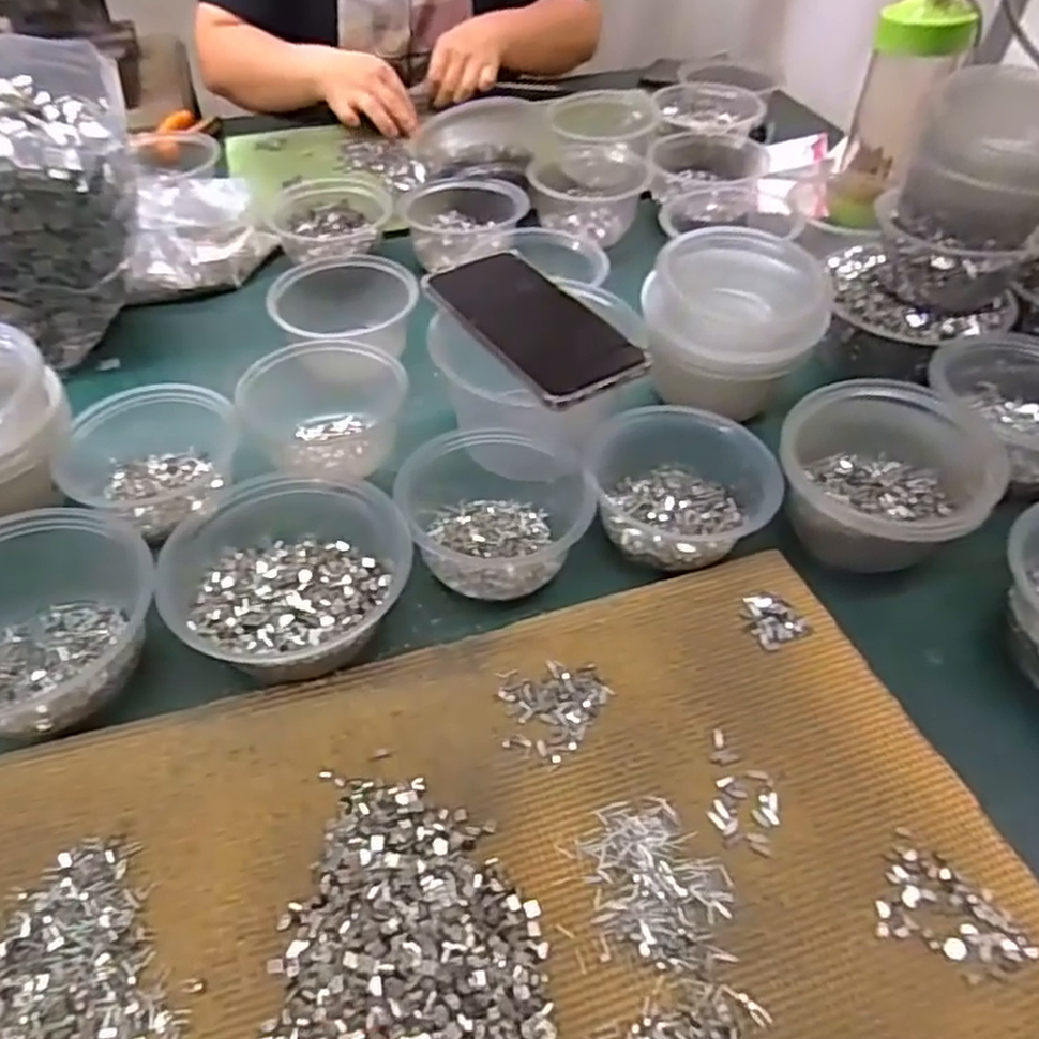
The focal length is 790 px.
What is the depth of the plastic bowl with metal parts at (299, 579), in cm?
45.7
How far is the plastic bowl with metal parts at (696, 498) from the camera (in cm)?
49.7
